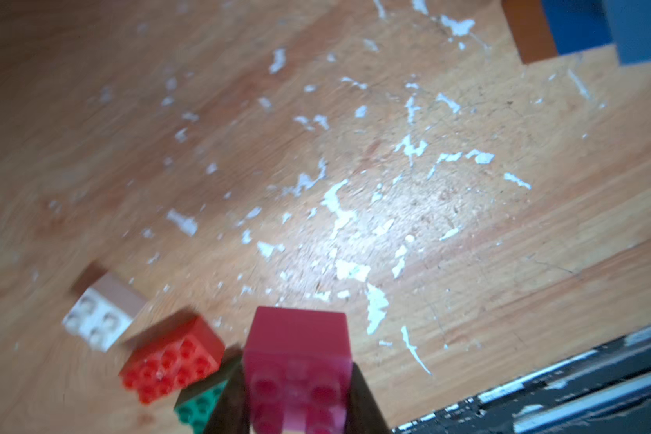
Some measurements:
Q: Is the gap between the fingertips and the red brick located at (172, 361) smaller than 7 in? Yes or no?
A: Yes.
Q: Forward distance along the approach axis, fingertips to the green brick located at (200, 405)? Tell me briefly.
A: About 2.0 in along the axis.
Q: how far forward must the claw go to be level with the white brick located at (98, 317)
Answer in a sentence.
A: It's 2.3 in.
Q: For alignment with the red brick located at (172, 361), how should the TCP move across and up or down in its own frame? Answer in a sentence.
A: The sideways and vertical offset from the gripper's axis to the red brick located at (172, 361) is 3.1 in to the left and 2.5 in down.
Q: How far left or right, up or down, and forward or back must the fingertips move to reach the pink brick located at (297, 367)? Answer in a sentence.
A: 0.1 in to the right, 0.6 in up and 0.3 in back to get there.
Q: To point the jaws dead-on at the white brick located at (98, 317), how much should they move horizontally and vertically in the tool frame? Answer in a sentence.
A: To line the gripper up with the white brick located at (98, 317) in its own frame, it should move 4.7 in to the left and 1.2 in down.
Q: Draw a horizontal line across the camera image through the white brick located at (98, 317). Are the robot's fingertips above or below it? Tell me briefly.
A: In the camera image, the robot's fingertips are below the white brick located at (98, 317).
